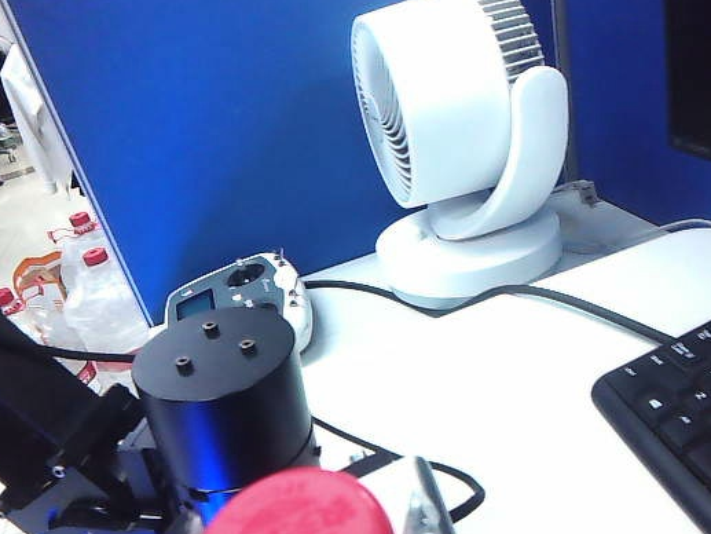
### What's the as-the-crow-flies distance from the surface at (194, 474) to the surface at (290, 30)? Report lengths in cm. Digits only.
57.0

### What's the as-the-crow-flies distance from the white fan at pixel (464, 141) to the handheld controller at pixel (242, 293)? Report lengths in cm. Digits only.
28.7

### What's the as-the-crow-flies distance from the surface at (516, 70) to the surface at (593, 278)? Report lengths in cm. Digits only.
19.6

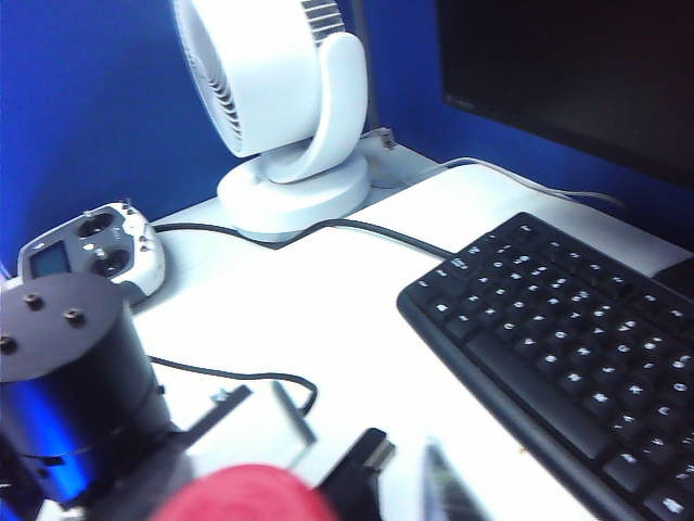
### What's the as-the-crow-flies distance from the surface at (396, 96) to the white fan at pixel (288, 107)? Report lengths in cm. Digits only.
27.2

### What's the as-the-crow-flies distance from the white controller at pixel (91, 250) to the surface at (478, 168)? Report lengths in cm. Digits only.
46.6

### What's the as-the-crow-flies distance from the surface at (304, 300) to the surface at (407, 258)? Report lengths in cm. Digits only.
10.7

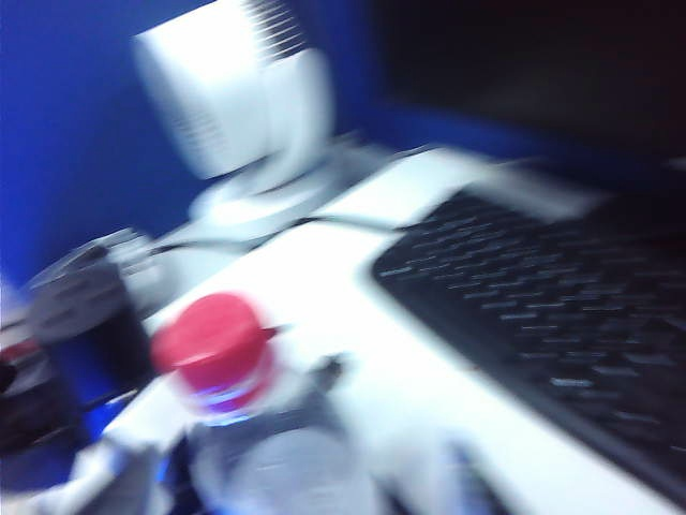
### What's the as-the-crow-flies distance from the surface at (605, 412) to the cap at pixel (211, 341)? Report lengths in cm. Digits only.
26.8

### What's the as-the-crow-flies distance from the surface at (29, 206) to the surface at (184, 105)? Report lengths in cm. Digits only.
27.7

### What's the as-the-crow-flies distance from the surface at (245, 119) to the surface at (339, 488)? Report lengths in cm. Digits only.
51.8

